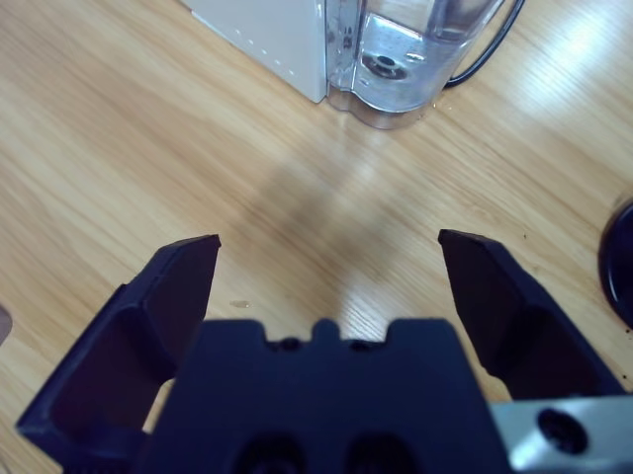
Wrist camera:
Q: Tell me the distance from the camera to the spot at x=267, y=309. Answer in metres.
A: approximately 0.214 metres
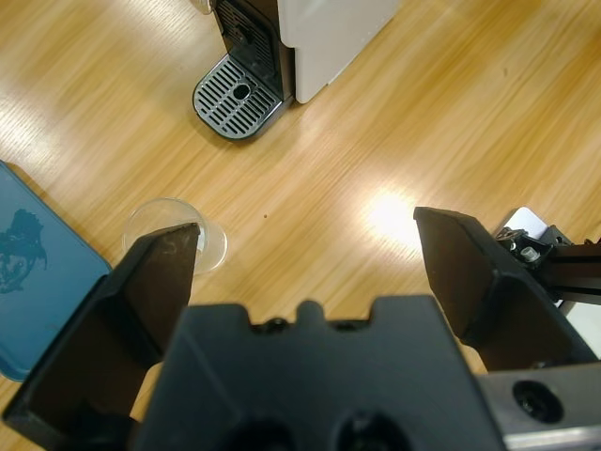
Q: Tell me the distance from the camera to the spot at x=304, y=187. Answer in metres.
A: approximately 0.330 metres
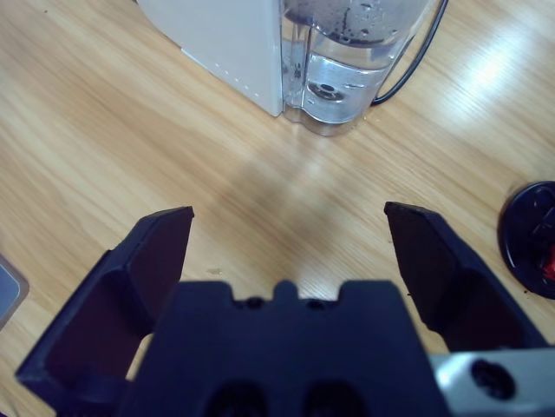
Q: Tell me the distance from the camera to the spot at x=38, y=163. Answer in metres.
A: approximately 0.251 metres
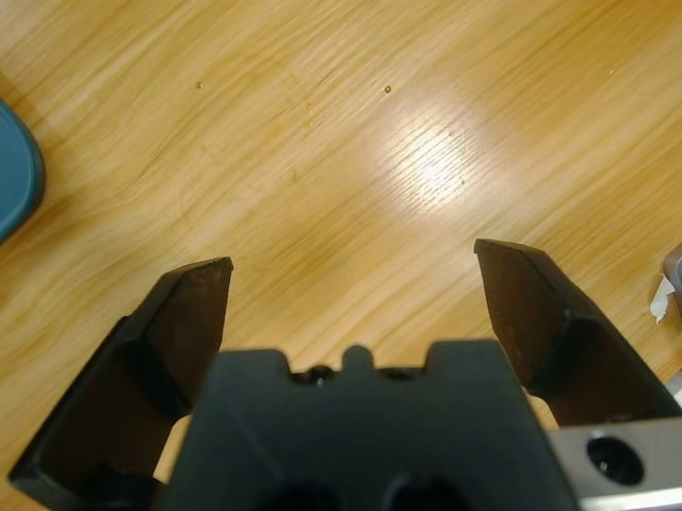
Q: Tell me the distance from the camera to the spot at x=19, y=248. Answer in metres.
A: approximately 0.164 metres
